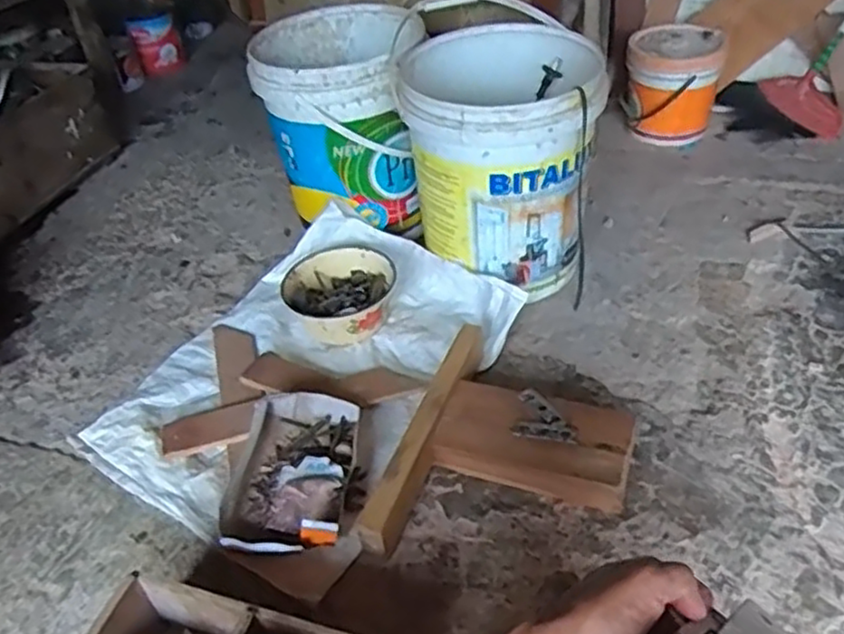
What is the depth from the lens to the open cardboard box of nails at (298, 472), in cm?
92.9
